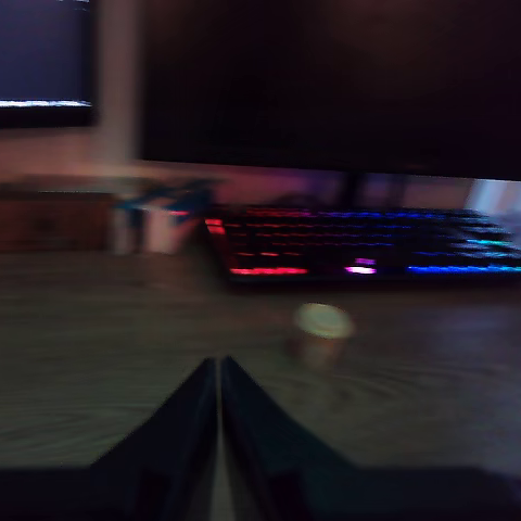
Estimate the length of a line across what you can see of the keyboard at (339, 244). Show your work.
Actual size ~ 34.0 cm
Endpoints: (211, 244), (513, 244)
Size in pixels = 513 - 211 = 302 px
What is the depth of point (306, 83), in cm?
46.5
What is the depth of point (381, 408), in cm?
34.3
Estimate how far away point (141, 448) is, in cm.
8.2
